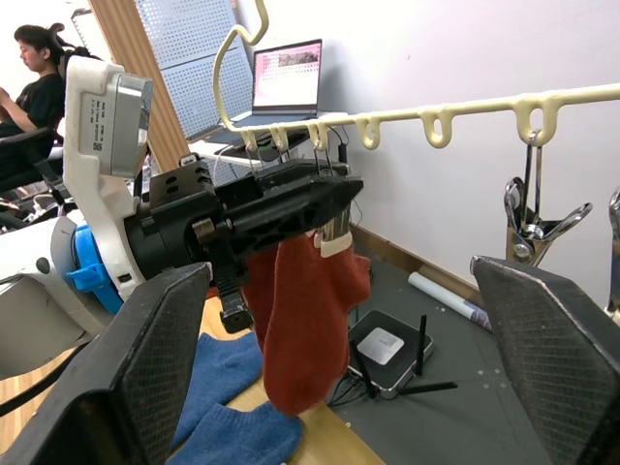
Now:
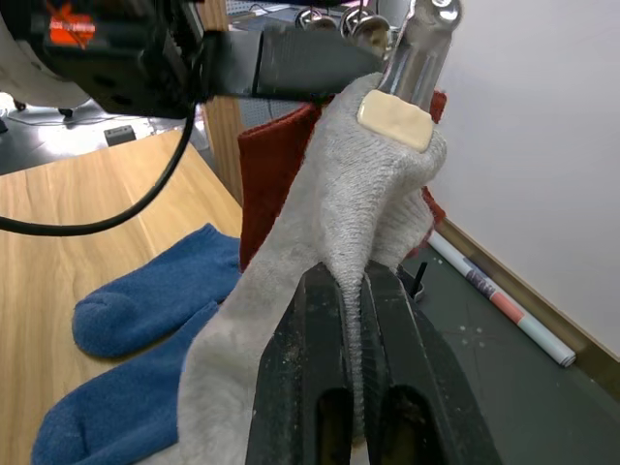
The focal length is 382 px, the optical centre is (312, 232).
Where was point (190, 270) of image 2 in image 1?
[193, 379]
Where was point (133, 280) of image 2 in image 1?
hidden
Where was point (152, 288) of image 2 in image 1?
hidden
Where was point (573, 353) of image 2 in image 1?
hidden
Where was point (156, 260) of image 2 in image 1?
hidden
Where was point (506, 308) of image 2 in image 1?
hidden
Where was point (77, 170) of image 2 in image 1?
hidden
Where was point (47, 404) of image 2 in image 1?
out of view
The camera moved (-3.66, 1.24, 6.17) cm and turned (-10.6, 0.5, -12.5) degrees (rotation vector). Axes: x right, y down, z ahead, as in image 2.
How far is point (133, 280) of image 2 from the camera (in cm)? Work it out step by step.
Same point in image 1: hidden, so can't triangulate
Depth ≈ 33.8 cm
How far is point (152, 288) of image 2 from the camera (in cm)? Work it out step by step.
Same point in image 1: hidden, so can't triangulate
Depth ≈ 33.9 cm
